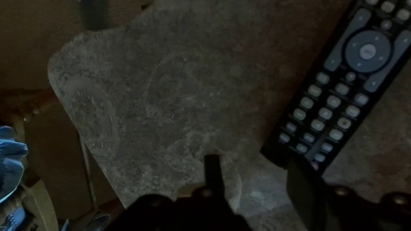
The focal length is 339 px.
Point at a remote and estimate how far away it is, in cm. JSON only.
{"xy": [347, 84], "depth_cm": 22.0}
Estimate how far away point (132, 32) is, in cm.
27.3
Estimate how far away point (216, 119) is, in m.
0.280
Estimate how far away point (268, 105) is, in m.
0.265
